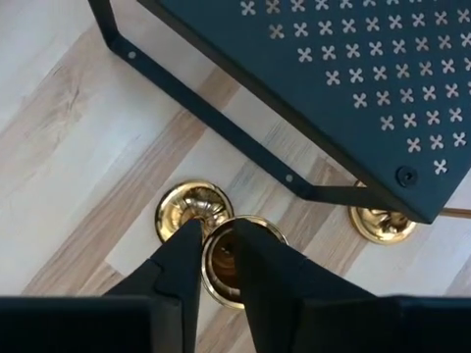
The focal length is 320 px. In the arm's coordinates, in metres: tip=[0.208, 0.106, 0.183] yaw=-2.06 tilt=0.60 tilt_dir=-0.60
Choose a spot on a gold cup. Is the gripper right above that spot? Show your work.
Gold cup: at (230, 259)
Going straight down, the gripper lands at: (219, 235)
Offset right in the picture ≈ 0.003 m
Offset up in the picture ≈ -0.008 m
Picture right, in the arm's axes = (cos(yaw), sin(yaw)) = (cos(-2.06), sin(-2.06)) = (-0.470, -0.883)
Picture up, in the arm's axes = (-sin(yaw), cos(yaw)) = (0.883, -0.470)
Move = offset right × picture right + offset up × picture up = 0.003 × (-0.470, -0.883) + (-0.008) × (0.883, -0.470) = (-0.008, 0.001) m
Target = tip + move = (0.208, 0.106) + (-0.008, 0.001) = (0.200, 0.107) m
Length of the move = √((-0.008)² + 0.001²) = 0.008 m
Lined up (within 0.02 m)? 0.008 < 0.02, so yes
